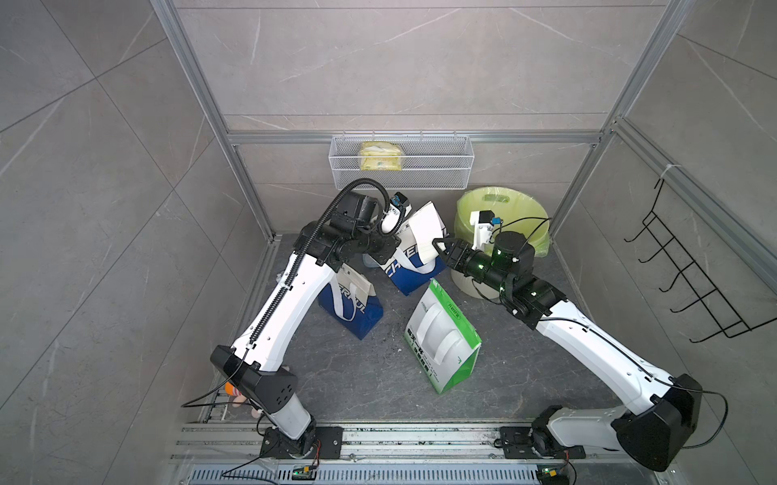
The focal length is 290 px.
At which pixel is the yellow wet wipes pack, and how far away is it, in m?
(374, 156), 0.888 m
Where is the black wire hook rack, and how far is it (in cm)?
(710, 299), 65.1 cm
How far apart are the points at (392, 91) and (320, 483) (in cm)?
104.0
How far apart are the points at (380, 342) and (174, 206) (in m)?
0.671
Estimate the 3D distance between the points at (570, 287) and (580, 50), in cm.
75.8
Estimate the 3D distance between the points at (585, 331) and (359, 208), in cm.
42.5
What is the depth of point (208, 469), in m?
0.722
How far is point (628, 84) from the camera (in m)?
0.820
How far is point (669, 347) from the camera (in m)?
0.742
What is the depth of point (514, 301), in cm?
53.5
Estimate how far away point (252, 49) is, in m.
0.766
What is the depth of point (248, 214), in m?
1.110
